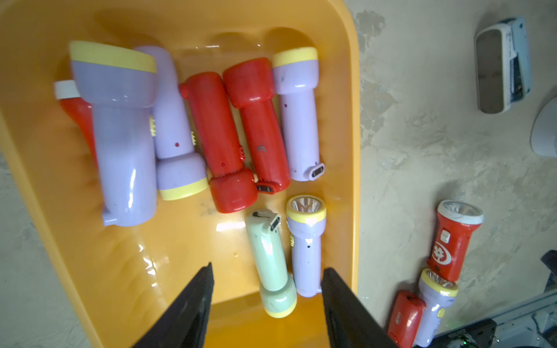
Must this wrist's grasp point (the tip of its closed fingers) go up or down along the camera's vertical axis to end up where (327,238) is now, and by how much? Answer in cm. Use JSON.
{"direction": "down", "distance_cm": 2.7}

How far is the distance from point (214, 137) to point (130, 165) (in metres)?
0.065

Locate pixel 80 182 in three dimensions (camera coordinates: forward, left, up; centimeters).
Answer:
(15.9, 15.5, -1.0)

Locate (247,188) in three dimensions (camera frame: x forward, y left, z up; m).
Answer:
(0.183, 0.021, -0.016)

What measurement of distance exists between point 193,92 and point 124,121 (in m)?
0.059

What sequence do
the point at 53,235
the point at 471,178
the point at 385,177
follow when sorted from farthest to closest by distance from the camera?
1. the point at 471,178
2. the point at 385,177
3. the point at 53,235

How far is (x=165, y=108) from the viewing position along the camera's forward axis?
155 mm

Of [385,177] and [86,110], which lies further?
[385,177]

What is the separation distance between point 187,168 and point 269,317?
0.222m

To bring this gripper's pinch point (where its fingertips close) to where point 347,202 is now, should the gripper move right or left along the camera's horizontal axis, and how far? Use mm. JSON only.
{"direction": "right", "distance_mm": 76}

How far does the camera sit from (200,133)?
0.573 feet

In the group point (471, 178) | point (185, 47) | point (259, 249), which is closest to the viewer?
point (185, 47)

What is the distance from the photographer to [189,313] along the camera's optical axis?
0.226 ft

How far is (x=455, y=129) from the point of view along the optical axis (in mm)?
273

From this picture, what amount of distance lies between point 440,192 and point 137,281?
1.365 ft

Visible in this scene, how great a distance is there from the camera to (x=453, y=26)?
0.236 meters

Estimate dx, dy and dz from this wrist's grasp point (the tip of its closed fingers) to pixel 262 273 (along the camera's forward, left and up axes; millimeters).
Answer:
(127, 9, -60)

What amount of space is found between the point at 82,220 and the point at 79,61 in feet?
0.376

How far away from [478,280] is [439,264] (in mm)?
141

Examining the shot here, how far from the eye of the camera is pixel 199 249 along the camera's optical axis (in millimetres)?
233

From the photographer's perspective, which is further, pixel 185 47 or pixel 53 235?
pixel 185 47

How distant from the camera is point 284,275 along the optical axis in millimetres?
223

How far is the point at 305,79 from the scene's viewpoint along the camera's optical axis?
17.2 centimetres

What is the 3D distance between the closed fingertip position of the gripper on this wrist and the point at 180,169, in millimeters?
115

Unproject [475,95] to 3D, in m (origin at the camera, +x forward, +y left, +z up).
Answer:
(0.266, -0.281, 0.094)

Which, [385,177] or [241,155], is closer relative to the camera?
[241,155]

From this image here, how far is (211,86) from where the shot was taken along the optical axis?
165mm
